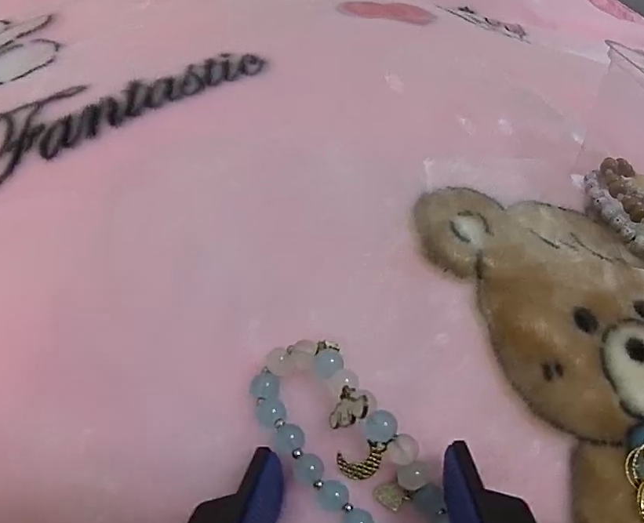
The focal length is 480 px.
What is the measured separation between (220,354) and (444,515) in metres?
0.073

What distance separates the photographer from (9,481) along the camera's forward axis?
96mm

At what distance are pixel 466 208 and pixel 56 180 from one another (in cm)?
16.7

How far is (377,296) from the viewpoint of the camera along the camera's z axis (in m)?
0.151

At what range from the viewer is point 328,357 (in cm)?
13.3

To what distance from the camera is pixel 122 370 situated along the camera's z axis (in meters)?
0.123

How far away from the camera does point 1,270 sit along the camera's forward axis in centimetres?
14.2

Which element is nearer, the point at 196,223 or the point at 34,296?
the point at 34,296

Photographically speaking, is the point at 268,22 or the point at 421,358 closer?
the point at 421,358

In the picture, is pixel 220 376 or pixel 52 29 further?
pixel 52 29

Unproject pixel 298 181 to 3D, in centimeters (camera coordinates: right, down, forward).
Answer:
(-0.9, -3.1, 18.6)

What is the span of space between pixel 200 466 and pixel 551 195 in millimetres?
191

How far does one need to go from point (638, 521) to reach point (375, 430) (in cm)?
8.2

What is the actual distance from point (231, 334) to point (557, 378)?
0.328ft

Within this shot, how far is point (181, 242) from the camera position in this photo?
0.158 metres

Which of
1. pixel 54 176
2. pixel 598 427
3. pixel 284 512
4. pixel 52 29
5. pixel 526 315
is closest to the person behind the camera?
pixel 284 512

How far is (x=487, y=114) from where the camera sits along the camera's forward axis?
0.251 metres

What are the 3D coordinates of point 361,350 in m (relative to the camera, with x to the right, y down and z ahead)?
(0.011, 0.025, 0.136)

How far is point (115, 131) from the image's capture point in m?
0.198

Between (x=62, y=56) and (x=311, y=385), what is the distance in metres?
0.254

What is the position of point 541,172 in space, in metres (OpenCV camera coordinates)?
(0.108, -0.048, 0.223)

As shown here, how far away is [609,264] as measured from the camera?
17.9cm

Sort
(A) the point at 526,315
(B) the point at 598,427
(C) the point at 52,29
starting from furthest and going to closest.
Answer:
(C) the point at 52,29 → (A) the point at 526,315 → (B) the point at 598,427
